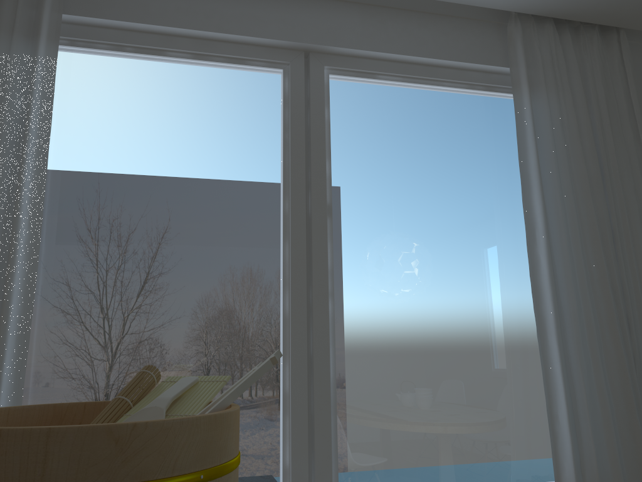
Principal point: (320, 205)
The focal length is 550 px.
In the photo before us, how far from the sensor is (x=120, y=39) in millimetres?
2271

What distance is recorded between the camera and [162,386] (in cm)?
90

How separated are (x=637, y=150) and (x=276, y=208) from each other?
1.74 meters

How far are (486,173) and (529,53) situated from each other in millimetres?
628

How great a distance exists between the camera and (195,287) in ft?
6.95

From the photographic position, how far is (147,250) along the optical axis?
6.93ft

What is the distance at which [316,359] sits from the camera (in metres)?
2.13

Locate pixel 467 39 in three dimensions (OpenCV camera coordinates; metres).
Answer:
(0.69, -0.79, 2.63)

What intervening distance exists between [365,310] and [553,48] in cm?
155

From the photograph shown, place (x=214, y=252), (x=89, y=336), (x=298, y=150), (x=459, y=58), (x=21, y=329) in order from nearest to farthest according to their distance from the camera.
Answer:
(x=21, y=329) → (x=89, y=336) → (x=214, y=252) → (x=298, y=150) → (x=459, y=58)

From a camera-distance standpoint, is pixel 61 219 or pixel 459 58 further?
pixel 459 58

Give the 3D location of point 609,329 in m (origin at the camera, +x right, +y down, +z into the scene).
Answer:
(1.19, 0.51, 2.28)

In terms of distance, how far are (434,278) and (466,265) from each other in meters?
0.17

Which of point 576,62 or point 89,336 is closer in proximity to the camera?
point 89,336

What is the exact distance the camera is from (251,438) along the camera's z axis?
2.03 meters

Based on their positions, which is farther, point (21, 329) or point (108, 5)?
point (108, 5)

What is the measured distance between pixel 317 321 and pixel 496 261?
0.87 meters

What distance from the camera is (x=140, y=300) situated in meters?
2.06

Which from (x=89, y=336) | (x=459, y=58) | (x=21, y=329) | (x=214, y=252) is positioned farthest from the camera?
(x=459, y=58)

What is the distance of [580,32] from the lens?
9.03ft

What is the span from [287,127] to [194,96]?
407 millimetres

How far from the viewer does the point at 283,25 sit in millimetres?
2404

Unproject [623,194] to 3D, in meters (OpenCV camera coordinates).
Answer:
(1.39, -0.05, 2.54)
